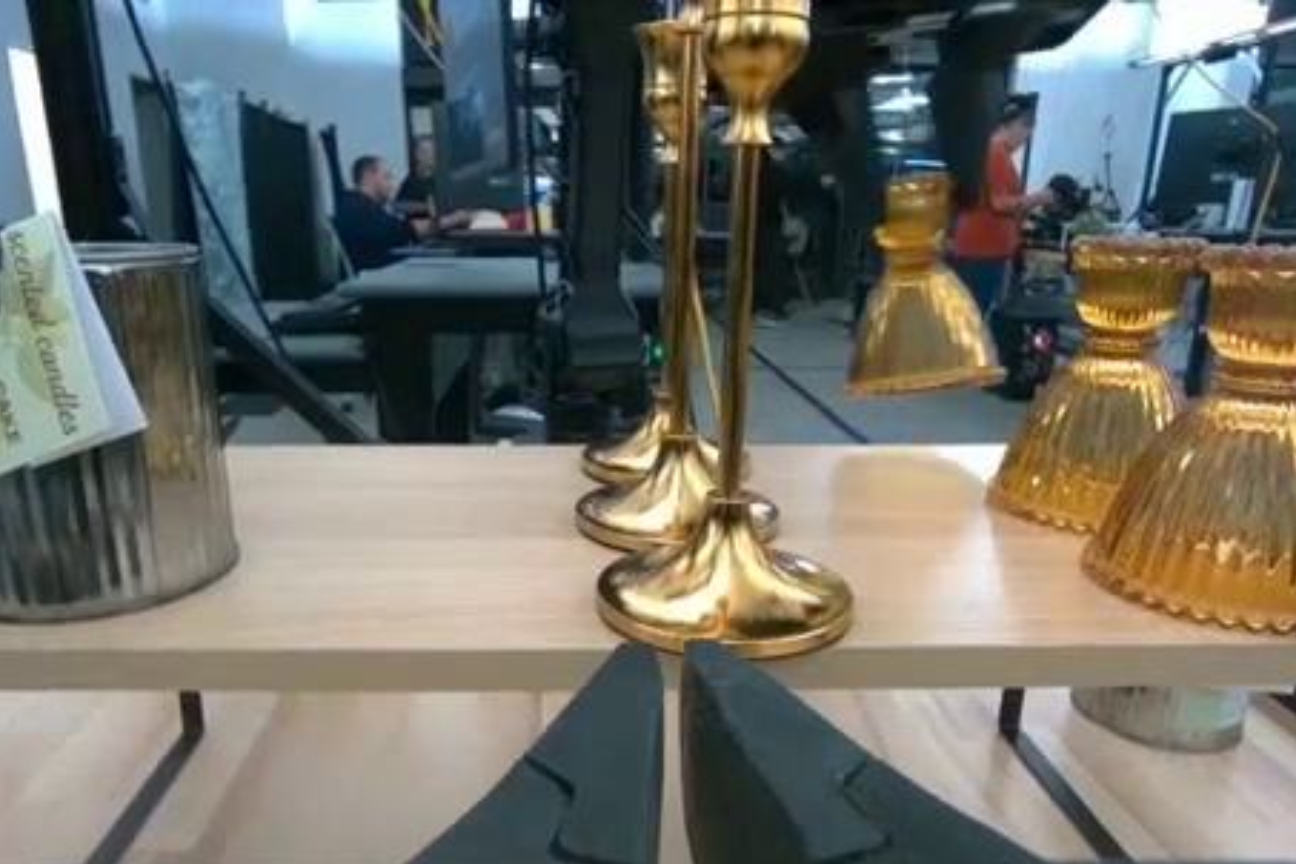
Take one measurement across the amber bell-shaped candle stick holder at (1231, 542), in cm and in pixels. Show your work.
Actual size ~ 9.5 cm
Edge pixels: (1231, 625), (1243, 248)
Size in pixels = sqrt((1243 - 1231)**2 + (625 - 248)**2) = 377 px
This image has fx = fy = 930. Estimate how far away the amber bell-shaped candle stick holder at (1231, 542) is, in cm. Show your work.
Depth = focal length * actual size / size in pixels = 930 * 9.5 / 377 = 23.4 cm
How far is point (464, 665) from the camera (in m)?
0.227
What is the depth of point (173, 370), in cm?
24.3
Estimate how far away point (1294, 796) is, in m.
0.408
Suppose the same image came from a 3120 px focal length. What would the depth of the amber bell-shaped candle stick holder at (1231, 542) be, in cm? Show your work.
Depth = focal length * actual size / size in pixels = 3120 * 9.5 / 377 = 78.6 cm
